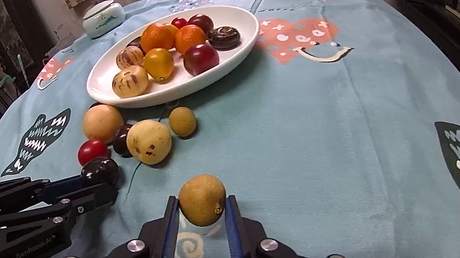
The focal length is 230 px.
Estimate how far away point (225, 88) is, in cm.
24.0
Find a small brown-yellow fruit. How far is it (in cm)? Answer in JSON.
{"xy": [202, 199], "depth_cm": 11.2}
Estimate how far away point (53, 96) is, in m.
0.391
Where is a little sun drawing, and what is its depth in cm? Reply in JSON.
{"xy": [191, 247], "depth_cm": 14.2}
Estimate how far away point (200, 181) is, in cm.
11.7
